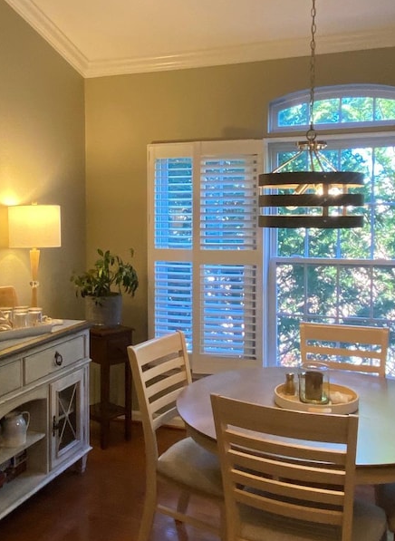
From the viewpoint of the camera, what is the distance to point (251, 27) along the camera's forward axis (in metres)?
3.43

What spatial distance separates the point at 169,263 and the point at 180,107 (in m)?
1.12

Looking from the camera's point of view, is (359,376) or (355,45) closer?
(359,376)

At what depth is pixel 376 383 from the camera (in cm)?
262

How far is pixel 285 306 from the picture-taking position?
3.87m

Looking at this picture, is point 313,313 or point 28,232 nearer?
point 28,232

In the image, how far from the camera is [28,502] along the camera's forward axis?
3.04 metres

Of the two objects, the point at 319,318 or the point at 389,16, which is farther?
the point at 319,318

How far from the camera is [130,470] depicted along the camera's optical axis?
3405mm

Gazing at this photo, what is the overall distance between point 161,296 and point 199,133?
120 cm

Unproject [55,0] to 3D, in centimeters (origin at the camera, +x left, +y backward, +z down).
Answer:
(88, -332, -168)

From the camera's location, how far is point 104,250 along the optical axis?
165 inches

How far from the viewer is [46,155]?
12.1 feet

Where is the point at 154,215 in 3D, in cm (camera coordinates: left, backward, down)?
(31, -397, -40)

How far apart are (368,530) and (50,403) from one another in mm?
1730

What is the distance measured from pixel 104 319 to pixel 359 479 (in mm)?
2246

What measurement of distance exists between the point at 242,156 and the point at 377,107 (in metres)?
0.92

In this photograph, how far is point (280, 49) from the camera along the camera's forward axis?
3.57 metres

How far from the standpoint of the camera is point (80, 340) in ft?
10.8

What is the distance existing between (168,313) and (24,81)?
6.06 ft

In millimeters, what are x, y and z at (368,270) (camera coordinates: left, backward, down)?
(-1124, -3670, -3)
